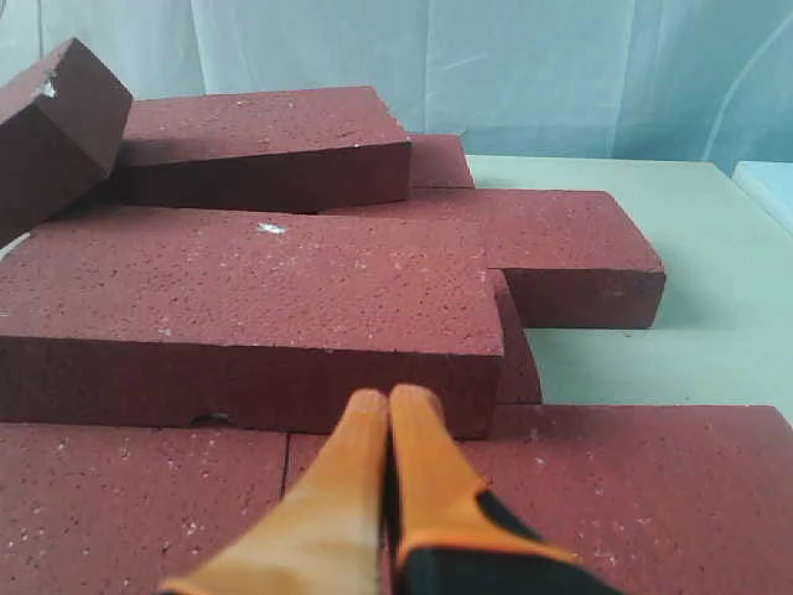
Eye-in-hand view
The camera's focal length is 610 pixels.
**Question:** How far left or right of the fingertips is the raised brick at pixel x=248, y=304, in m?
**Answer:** left by 0.064 m

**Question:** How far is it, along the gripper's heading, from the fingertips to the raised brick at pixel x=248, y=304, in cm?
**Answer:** ~15.3 cm

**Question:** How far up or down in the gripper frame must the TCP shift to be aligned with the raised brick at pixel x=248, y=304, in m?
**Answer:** down by 0.039 m

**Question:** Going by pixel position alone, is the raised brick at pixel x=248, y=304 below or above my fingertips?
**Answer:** above

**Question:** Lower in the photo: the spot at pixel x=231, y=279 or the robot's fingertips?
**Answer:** the robot's fingertips

